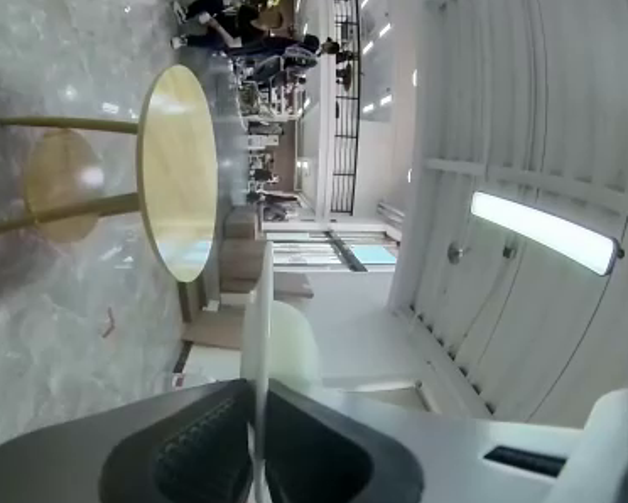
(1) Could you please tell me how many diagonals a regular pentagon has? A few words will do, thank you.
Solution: Five diagonals
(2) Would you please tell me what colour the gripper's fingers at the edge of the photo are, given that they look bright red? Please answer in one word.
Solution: Black
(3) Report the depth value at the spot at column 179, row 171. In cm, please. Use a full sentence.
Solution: In this image, the depth of the spot at column 179, row 171 is roughly 52 cm.
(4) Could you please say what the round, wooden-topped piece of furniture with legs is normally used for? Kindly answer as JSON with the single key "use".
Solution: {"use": "sitting on or placing things on"}
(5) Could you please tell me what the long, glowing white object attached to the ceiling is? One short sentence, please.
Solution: It is a ceiling light.
